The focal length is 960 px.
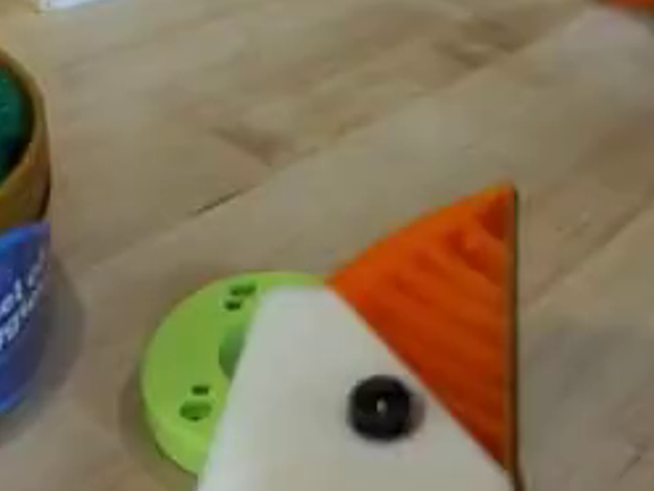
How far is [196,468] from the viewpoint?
1.080ft

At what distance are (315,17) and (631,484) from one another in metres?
0.348

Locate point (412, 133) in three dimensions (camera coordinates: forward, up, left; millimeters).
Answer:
(492, 58, -44)

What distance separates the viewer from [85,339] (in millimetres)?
381

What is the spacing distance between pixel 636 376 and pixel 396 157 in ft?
0.546

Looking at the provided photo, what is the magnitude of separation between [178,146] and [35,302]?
0.524 ft

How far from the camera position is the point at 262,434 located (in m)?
0.146

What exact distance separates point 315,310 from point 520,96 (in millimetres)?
386

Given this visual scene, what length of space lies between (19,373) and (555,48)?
36.6 centimetres

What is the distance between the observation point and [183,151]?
1.545 feet

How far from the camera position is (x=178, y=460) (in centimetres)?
33.3

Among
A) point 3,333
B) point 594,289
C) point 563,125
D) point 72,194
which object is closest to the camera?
point 3,333

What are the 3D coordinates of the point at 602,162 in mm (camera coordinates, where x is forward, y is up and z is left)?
(483, 43, -143)

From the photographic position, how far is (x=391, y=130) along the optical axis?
493mm

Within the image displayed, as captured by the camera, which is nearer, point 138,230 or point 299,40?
point 138,230

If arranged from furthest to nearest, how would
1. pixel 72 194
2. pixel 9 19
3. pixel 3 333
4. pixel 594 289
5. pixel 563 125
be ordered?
1. pixel 9 19
2. pixel 563 125
3. pixel 72 194
4. pixel 594 289
5. pixel 3 333

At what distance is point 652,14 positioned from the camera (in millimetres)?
634

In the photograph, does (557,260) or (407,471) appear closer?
(407,471)

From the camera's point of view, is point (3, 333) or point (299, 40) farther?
point (299, 40)

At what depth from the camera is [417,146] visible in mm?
484

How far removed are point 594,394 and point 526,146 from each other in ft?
0.544

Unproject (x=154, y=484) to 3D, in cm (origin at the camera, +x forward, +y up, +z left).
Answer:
(33.4, -7.7, 5.4)

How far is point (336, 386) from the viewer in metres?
0.151
